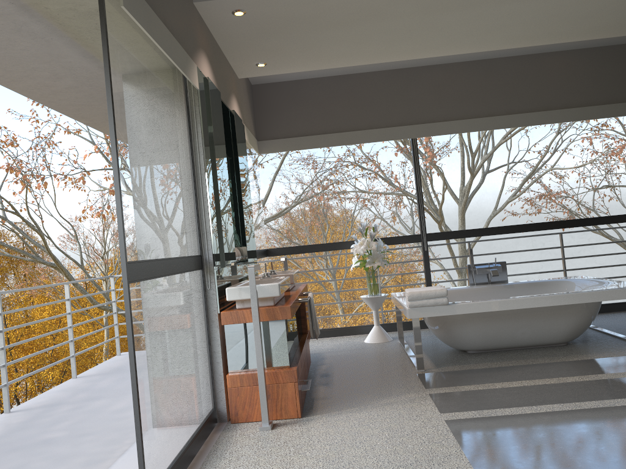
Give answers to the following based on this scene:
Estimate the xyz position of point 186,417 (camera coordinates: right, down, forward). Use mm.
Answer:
(-1001, 1495, 4299)

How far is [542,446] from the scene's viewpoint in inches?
103

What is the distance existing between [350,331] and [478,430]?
3.33 meters

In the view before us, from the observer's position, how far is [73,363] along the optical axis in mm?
5308

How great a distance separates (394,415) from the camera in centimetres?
328

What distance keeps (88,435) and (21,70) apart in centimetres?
233

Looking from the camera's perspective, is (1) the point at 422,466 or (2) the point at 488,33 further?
(2) the point at 488,33

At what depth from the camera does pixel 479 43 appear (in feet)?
16.4

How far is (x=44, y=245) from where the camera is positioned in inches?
535

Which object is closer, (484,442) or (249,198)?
(484,442)

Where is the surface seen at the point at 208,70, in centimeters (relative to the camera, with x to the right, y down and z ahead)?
(-76, -115, 393)

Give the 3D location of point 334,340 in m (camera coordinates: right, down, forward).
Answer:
(0.23, 1.24, 6.01)

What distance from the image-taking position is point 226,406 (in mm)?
3479

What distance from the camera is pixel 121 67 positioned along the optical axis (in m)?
5.57

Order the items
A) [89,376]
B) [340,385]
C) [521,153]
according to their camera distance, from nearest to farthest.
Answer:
[340,385], [89,376], [521,153]

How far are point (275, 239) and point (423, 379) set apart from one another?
1273 inches

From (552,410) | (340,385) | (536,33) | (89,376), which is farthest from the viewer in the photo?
(89,376)

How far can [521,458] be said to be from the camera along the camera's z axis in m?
2.51

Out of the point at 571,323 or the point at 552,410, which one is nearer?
the point at 552,410

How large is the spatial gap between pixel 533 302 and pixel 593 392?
3.29ft

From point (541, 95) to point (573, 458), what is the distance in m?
4.71

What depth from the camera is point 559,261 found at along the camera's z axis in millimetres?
7669

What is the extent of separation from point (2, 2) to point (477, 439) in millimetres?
3110
